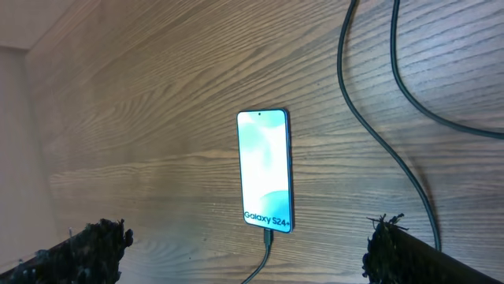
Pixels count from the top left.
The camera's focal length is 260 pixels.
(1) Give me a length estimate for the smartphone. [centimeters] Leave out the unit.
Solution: 15.7
